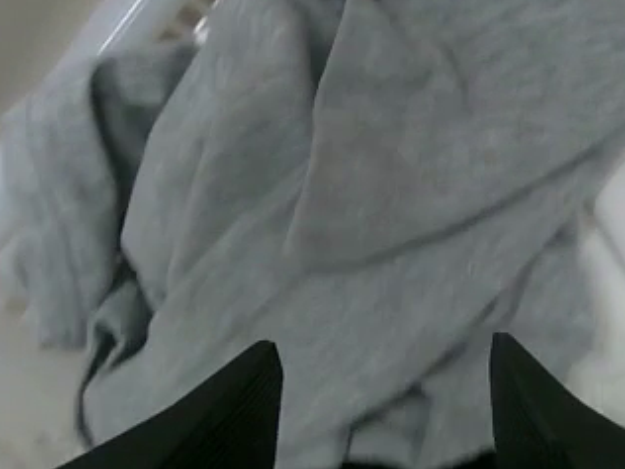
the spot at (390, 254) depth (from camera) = 0.20 m
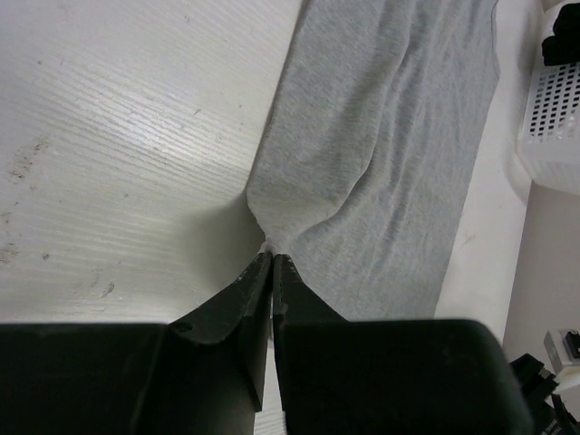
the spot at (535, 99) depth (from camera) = 0.60 m
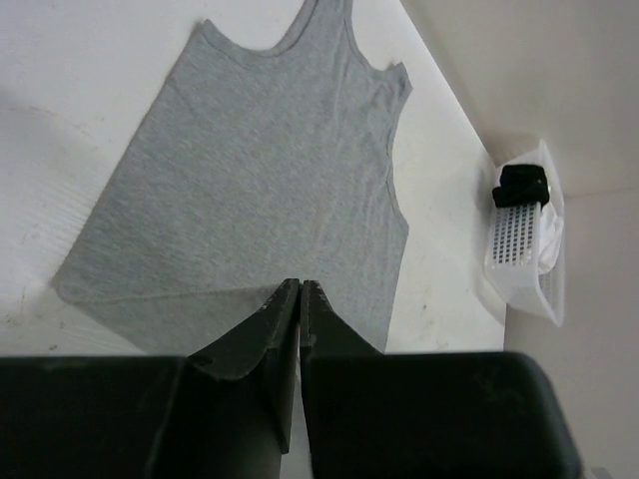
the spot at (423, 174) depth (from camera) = 0.62 m
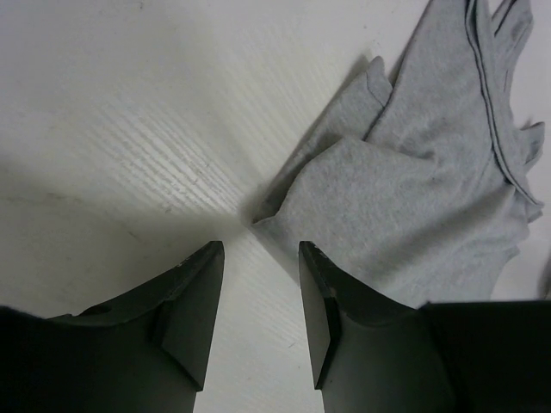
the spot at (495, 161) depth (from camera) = 0.36 m
